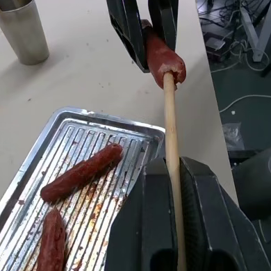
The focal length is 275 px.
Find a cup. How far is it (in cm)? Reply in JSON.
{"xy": [21, 24], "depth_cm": 35.7}
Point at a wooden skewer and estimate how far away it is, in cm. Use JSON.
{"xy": [171, 130], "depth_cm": 10.4}
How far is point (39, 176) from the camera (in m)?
0.279
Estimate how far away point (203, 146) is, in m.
0.306
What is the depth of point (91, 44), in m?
0.446
